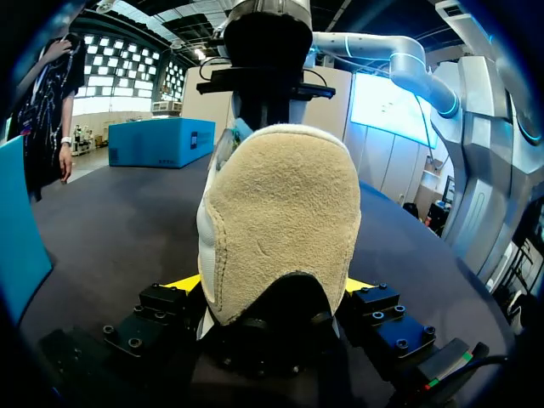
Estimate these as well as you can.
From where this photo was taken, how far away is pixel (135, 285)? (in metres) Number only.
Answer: 0.110
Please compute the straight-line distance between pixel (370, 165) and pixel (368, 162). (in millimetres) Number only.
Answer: 47
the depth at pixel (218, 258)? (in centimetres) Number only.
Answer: 6.5
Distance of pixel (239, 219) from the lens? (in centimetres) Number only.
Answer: 6.3
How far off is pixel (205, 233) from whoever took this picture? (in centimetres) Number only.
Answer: 6.9
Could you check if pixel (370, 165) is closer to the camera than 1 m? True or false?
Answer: false
